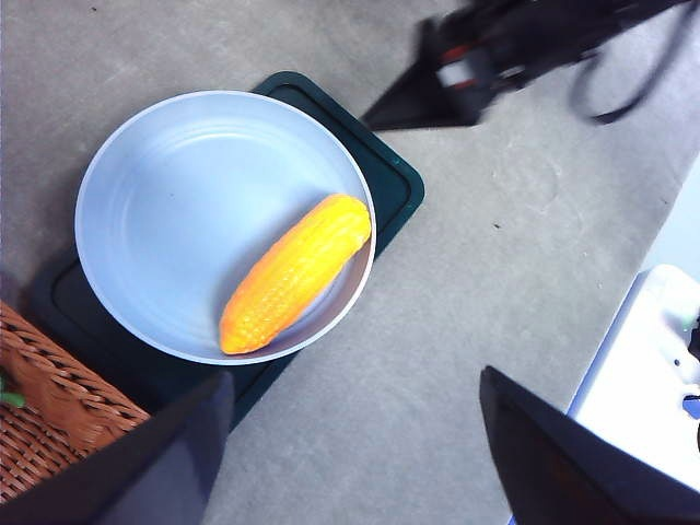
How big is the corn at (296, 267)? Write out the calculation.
Actual span: about 14.1 cm
Opposite edges: (222, 349), (359, 200)
Span in the image = sqrt((359 - 222)^2 + (349 - 200)^2) = 202 px
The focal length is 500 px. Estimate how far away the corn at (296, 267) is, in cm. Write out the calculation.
Depth = focal length * actual span / span in the image = 500 * 14.1 / 202 = 34.9 cm
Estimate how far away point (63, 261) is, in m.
0.343
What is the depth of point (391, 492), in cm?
34.9
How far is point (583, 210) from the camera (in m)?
0.464
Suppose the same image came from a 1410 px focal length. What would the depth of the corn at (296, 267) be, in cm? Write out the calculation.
Depth = focal length * actual span / span in the image = 1410 * 14.1 / 202 = 98.4 cm
